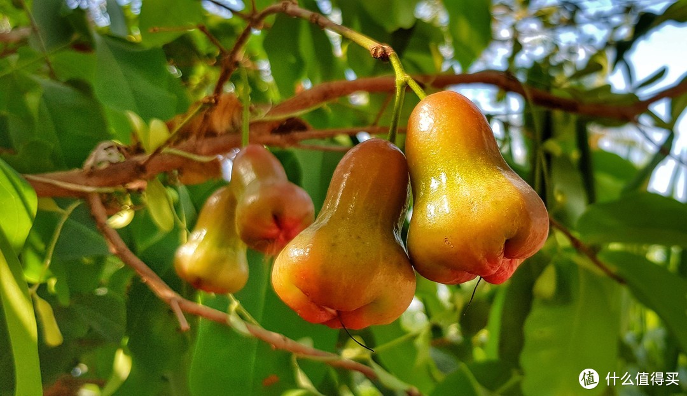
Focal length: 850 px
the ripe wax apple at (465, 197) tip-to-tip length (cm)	7.2
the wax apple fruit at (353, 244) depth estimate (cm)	30.7
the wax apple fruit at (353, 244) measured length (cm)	7.0
